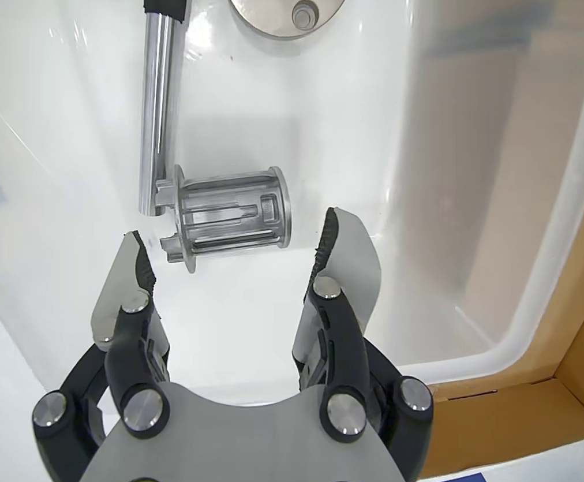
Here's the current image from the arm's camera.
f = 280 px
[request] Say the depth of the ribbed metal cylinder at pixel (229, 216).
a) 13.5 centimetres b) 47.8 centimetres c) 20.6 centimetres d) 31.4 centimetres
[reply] a
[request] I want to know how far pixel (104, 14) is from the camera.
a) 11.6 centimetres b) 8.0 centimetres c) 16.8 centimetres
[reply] a
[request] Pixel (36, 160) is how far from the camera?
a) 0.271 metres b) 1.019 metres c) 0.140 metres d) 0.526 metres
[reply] c
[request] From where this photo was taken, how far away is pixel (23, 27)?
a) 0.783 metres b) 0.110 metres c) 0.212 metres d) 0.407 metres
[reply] b
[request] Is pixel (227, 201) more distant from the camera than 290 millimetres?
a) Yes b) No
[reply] b
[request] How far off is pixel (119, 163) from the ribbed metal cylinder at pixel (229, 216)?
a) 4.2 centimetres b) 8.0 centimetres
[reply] b
